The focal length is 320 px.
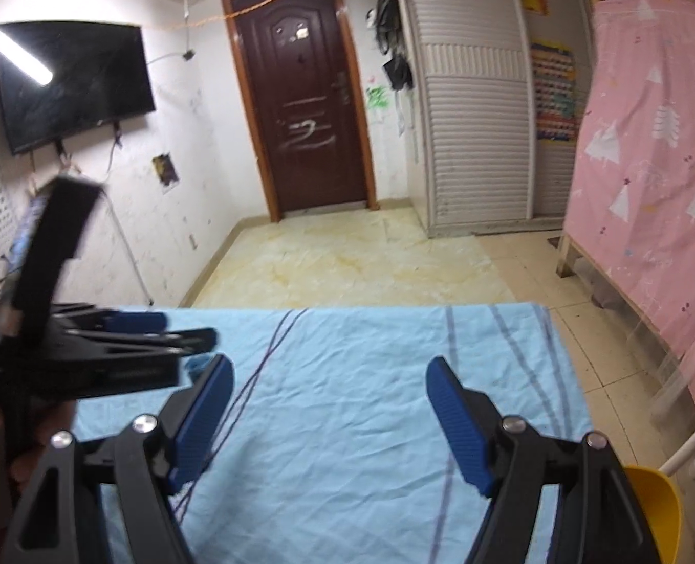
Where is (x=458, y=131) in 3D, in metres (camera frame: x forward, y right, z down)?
(1.619, 0.660, -0.882)

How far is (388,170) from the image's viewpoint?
2.38 meters

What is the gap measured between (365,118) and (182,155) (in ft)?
4.36

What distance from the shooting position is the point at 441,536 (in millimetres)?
133

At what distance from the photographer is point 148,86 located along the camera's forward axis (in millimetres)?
1170

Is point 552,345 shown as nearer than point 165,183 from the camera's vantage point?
Yes

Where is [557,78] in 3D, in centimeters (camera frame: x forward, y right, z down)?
(137.9, 138.9, -131.6)

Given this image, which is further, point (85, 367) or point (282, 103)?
point (282, 103)

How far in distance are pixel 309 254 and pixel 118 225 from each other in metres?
1.20

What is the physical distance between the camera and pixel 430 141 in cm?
166.5

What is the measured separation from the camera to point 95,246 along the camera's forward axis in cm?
99.1

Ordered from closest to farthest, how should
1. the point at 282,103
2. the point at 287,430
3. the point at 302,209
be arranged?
the point at 287,430, the point at 282,103, the point at 302,209

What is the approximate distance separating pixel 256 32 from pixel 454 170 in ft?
5.90

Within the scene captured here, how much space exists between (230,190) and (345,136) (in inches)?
41.53

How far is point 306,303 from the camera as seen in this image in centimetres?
161.7

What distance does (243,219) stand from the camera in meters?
2.60

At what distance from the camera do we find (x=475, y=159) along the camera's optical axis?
5.619ft

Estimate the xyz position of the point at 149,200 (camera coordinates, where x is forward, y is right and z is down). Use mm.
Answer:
(1383, -1035, -437)

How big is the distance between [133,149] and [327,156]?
149.5cm

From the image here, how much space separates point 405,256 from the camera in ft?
6.14

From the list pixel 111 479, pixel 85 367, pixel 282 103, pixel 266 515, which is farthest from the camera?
pixel 282 103

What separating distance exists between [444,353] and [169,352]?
0.21 meters

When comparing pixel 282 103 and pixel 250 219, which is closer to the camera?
pixel 282 103
